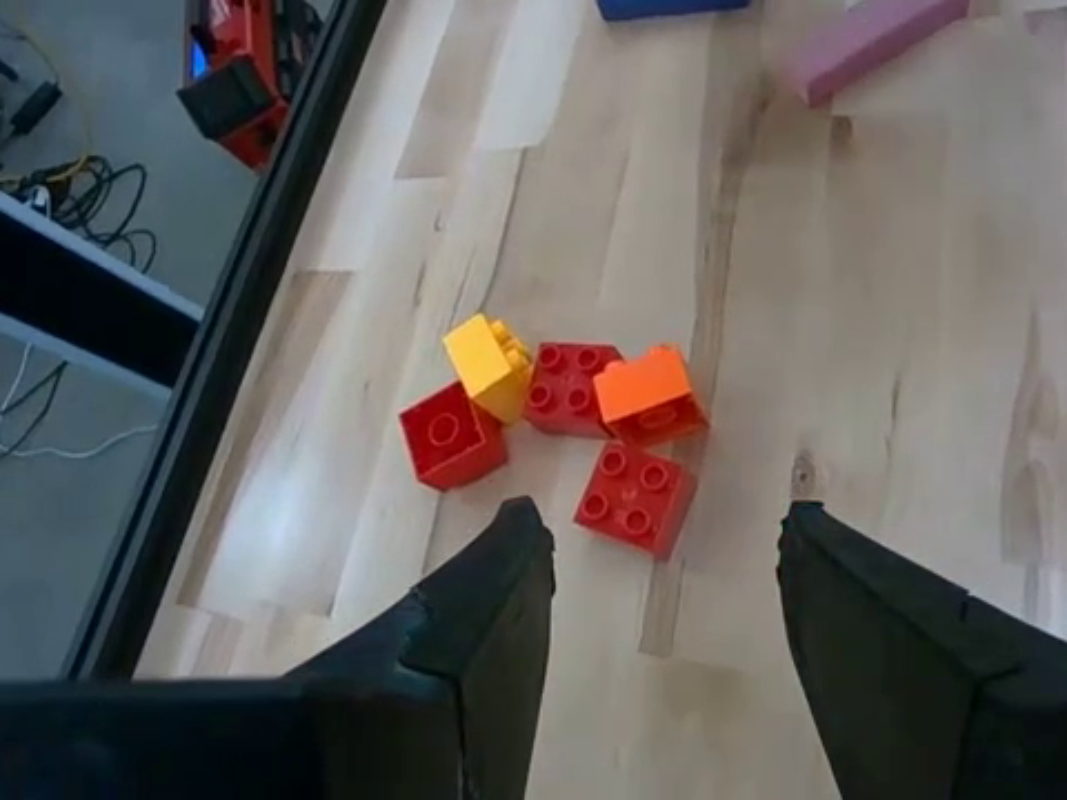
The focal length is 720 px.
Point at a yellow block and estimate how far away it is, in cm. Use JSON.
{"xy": [490, 356], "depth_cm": 27.4}
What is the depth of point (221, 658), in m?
0.30
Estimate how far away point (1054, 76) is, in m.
0.27
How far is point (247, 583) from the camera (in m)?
0.31
